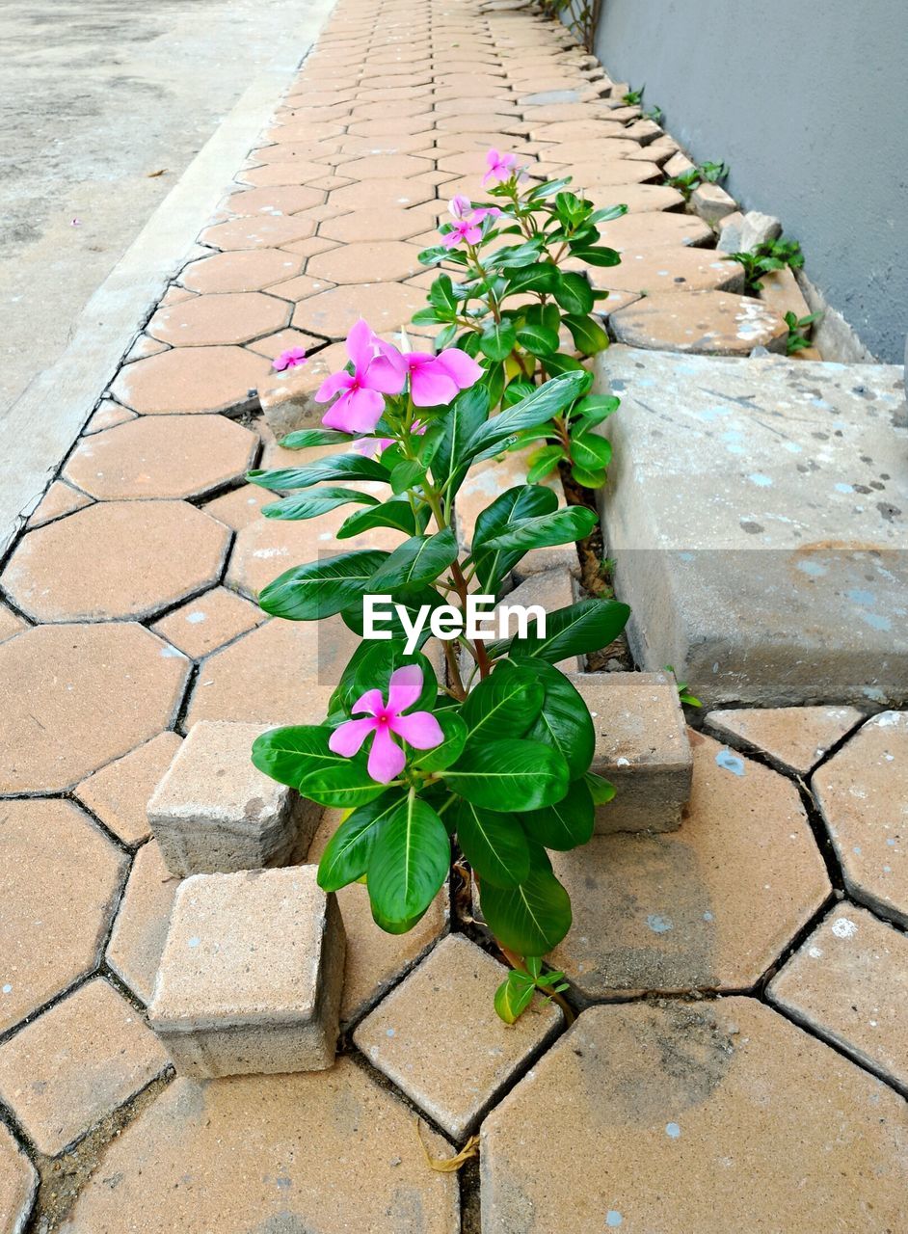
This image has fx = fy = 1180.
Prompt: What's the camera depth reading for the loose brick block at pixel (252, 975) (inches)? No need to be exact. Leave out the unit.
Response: 24

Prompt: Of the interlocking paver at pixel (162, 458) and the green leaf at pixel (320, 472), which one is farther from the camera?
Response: interlocking paver

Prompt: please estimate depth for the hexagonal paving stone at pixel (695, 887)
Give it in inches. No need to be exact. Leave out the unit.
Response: 28

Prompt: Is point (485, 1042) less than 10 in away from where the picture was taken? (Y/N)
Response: N

